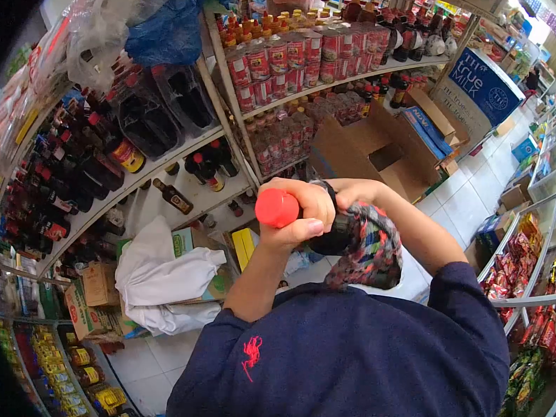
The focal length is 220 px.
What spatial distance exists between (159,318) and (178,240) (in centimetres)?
27.1

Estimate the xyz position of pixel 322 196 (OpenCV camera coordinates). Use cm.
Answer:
(4.1, -1.1, 19.7)

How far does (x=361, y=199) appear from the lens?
0.248 m

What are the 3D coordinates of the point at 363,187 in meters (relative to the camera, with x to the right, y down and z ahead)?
(0.101, -0.026, 0.245)

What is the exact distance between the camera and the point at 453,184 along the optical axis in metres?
1.267

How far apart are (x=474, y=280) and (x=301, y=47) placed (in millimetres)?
616

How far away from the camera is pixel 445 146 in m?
0.693

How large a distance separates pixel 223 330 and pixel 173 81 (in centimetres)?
51.3

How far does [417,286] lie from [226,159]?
0.807m

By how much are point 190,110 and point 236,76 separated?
153 millimetres

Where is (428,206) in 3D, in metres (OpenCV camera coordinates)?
(1.070, -0.019, 1.280)

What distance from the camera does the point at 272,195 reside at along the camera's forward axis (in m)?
0.168

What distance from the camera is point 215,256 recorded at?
69.4 centimetres

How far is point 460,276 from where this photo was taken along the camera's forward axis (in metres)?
0.222

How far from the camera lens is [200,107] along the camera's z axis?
1.636 ft

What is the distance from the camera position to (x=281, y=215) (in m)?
0.167

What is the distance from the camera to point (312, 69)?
515 millimetres
